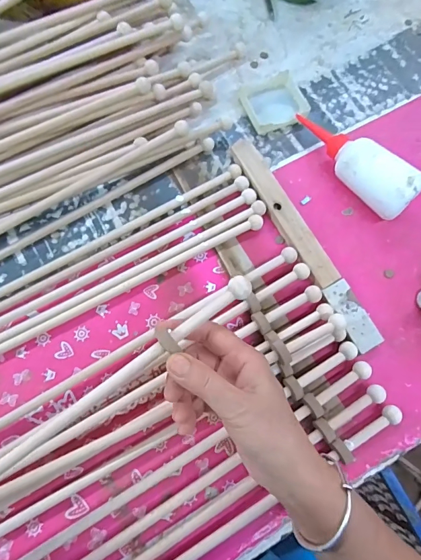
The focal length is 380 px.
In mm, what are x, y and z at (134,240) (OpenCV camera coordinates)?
(-92, -48, 456)

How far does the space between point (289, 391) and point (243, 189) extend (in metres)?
0.244

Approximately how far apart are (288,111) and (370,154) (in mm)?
137

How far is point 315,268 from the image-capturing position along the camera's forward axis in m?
0.436

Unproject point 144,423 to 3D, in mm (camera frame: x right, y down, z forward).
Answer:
(-69, 150, 395)

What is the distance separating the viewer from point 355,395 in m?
0.407

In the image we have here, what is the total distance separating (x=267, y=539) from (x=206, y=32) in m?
0.635

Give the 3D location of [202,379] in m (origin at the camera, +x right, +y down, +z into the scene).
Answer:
(-0.006, 0.073, 0.279)

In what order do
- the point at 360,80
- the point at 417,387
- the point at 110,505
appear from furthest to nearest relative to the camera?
the point at 360,80 → the point at 417,387 → the point at 110,505

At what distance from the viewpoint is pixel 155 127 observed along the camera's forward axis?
484 millimetres

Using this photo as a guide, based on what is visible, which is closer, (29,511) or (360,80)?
(29,511)

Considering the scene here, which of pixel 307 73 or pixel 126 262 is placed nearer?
pixel 126 262

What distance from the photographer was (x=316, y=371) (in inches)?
16.12

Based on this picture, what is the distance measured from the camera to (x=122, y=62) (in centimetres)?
48.1

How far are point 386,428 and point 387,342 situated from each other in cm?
9.2

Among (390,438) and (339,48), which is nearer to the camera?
(390,438)

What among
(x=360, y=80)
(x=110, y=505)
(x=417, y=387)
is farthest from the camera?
(x=360, y=80)

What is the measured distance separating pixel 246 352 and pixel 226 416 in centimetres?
5.5

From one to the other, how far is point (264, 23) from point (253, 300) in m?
0.419

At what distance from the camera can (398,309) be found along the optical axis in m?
0.442

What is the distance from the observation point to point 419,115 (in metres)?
0.516

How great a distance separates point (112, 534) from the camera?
0.366 meters

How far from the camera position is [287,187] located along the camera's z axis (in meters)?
0.484
